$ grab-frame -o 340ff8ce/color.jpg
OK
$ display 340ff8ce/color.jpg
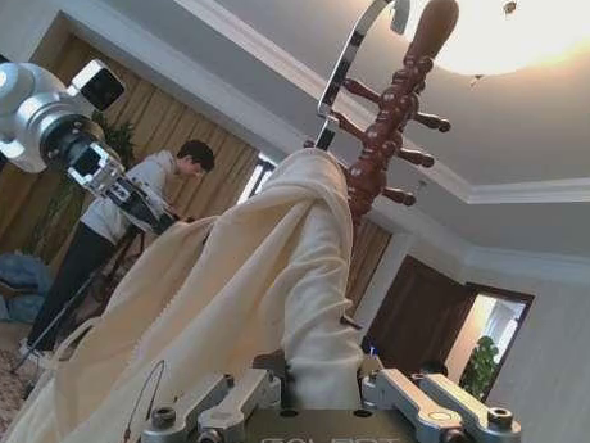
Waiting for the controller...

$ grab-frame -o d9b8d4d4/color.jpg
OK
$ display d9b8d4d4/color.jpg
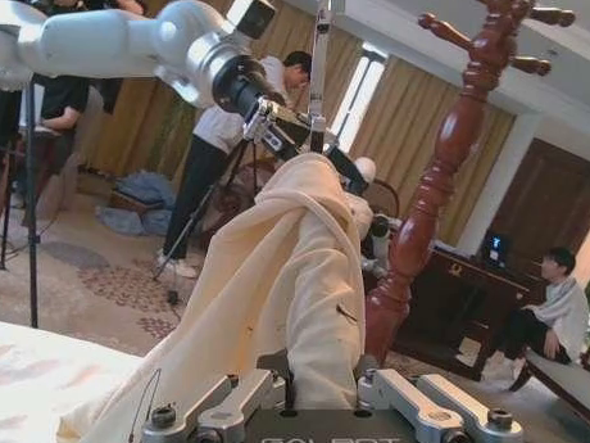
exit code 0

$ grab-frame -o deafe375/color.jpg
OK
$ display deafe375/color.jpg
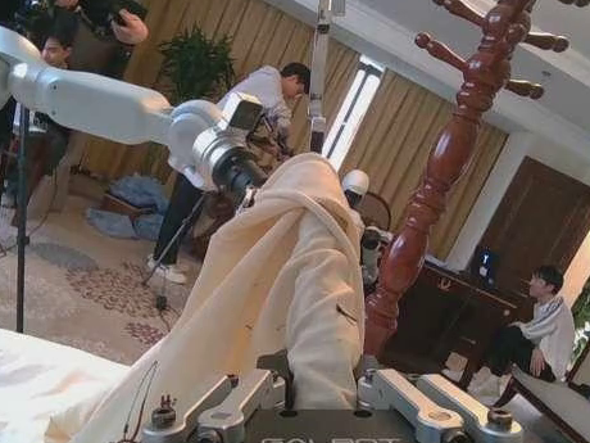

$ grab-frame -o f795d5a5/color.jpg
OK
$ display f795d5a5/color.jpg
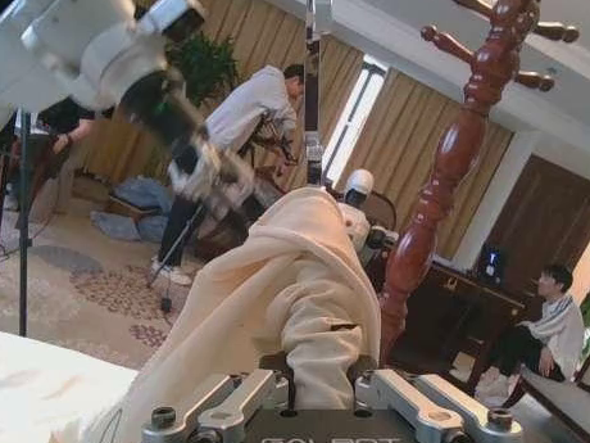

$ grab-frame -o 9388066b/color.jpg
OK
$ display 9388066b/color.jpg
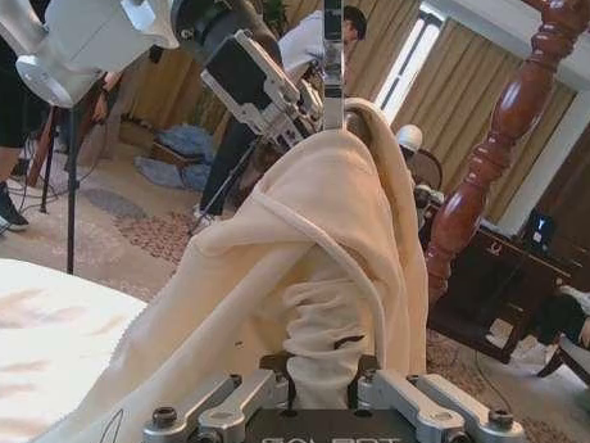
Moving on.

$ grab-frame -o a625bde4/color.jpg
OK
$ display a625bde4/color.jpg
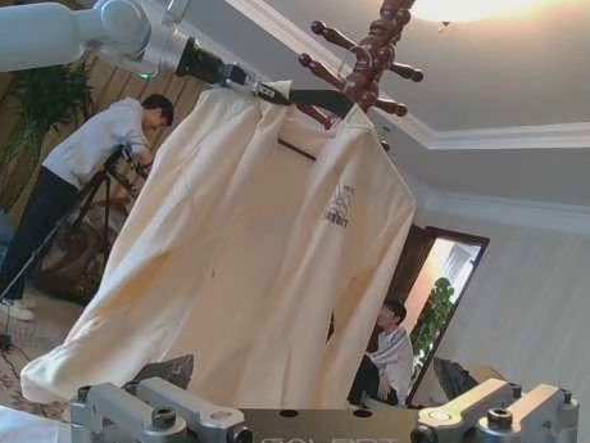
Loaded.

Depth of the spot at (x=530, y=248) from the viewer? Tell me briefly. Somewhere near 4.43 m.
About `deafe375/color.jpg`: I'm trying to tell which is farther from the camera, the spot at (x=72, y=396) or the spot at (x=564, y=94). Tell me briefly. The spot at (x=564, y=94) is more distant.
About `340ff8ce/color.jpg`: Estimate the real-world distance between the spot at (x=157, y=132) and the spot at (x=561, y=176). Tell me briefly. Straight line: 3.60 m.
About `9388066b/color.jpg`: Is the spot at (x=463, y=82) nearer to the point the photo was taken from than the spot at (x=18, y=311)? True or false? false
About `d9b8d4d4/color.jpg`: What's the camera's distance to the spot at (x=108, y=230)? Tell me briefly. That's 3.63 m.
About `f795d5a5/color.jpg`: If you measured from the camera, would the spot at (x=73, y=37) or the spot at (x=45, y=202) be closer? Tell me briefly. Going with the spot at (x=73, y=37).
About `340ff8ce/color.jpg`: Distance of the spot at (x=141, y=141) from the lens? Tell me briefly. It's about 4.98 m away.
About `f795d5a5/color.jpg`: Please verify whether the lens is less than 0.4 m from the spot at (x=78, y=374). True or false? false
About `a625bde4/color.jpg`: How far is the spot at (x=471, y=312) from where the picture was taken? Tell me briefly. The depth is 4.63 m.
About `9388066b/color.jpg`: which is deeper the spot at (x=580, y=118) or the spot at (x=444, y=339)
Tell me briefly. I'd go with the spot at (x=580, y=118).
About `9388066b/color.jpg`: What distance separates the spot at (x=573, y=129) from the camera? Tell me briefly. Around 4.57 m.
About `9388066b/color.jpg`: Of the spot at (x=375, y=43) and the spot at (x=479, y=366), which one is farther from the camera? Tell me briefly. The spot at (x=375, y=43) is deeper.
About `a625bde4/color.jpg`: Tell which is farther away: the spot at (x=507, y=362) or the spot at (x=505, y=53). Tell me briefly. The spot at (x=507, y=362), it's more distant.
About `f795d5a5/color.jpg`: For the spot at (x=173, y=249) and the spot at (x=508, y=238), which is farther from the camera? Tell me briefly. The spot at (x=508, y=238) is deeper.
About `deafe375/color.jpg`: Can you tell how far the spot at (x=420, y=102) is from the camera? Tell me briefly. Roughly 5.10 m.
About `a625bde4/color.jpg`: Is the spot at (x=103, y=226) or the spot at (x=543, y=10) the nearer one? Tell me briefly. The spot at (x=543, y=10) sits closer.
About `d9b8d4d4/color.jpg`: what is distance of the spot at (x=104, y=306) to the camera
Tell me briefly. Depth: 2.42 m.
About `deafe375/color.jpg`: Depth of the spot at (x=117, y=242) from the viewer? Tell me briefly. The spot at (x=117, y=242) sits about 3.58 m away.
